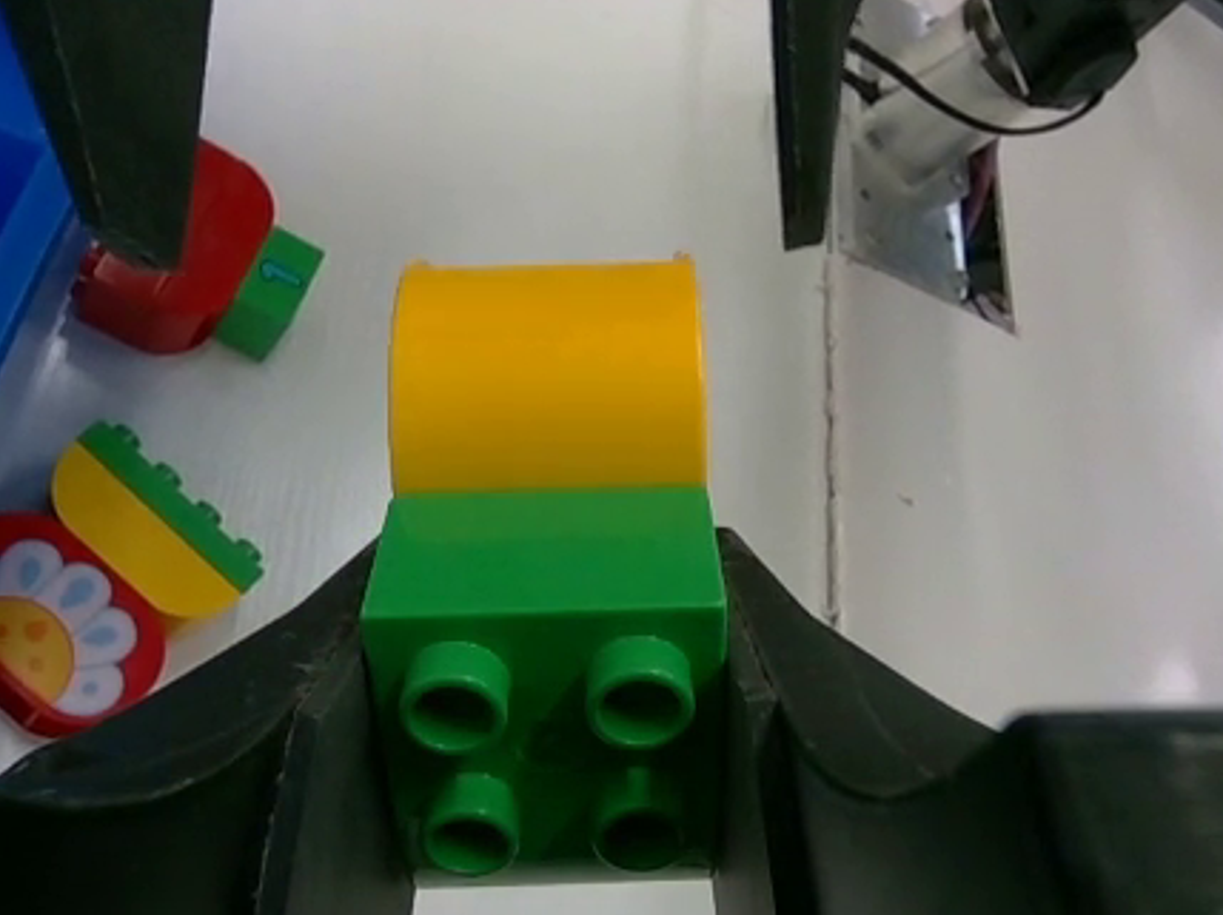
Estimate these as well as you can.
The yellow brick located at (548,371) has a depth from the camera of 11.5 cm.
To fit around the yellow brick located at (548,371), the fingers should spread 3.2 cm.
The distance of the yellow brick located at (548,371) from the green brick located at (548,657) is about 2.9 cm.
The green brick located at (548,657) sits 10.4 cm from the camera.
